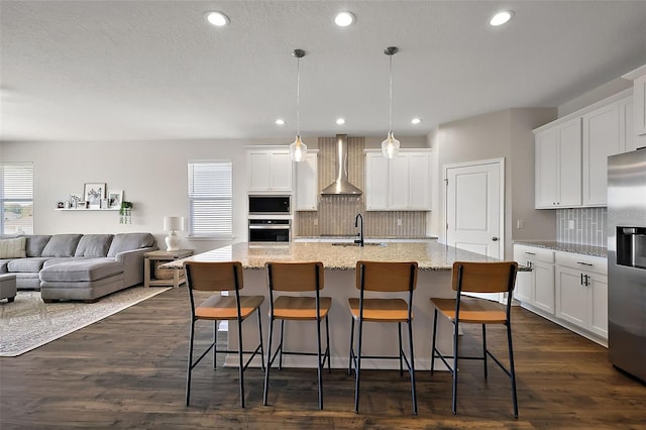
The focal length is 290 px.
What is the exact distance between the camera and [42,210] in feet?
19.1

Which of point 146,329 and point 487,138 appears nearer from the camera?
point 146,329

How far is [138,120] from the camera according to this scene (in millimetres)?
4555

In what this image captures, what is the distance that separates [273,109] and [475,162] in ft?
10.1

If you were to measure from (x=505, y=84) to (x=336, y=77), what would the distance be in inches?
75.6

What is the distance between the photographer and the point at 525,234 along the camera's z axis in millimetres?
4000

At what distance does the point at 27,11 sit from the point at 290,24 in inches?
74.7

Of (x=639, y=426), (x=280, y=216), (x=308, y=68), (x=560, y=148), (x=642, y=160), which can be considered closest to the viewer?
(x=639, y=426)

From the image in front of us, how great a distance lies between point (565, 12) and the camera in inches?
82.4

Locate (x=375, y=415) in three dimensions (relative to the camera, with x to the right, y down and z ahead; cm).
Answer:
(33, 125, 180)

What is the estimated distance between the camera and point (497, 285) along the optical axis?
5.93ft

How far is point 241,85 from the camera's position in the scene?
3316 mm

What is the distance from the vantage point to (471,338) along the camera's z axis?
2906 millimetres

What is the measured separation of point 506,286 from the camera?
1807mm

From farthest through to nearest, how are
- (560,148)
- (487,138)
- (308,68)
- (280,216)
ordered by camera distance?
(280,216), (487,138), (560,148), (308,68)

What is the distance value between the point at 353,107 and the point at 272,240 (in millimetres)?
2548

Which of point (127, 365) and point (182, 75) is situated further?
point (182, 75)

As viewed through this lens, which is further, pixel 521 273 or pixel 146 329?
pixel 521 273

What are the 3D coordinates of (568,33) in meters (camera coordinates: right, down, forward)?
(1.99, -1.47, 2.34)

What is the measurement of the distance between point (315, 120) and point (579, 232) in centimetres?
385

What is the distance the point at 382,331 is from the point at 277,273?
109 cm

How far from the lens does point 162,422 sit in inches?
68.8

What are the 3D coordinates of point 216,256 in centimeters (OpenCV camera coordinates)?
(-89, 35, 242)
